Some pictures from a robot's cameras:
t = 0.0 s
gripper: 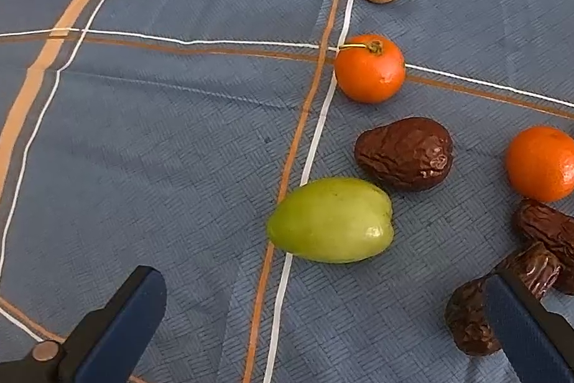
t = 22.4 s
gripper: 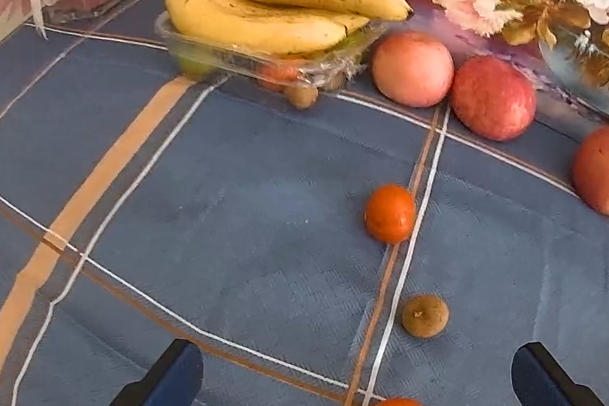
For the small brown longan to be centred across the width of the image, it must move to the left.
